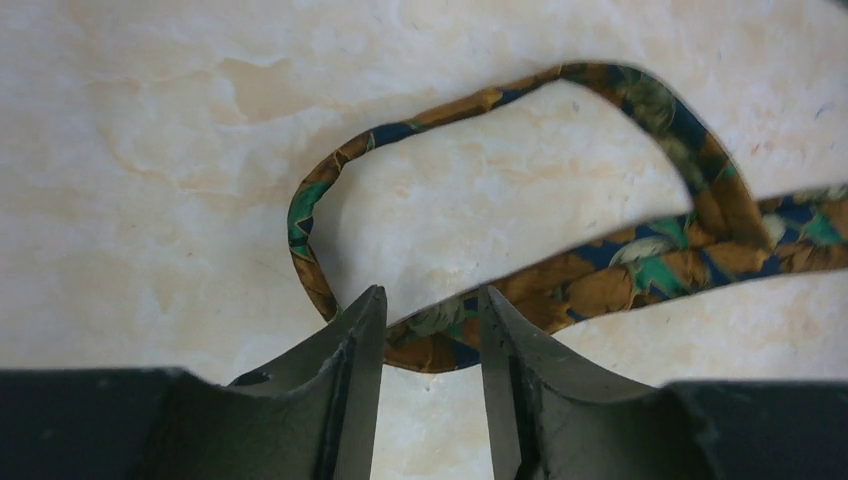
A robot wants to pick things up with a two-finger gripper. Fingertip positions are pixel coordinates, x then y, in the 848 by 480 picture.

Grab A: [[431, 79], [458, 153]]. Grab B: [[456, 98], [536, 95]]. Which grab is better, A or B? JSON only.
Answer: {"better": "A", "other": "too_narrow"}

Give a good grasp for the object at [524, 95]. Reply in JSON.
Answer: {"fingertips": [[480, 54], [514, 138]]}

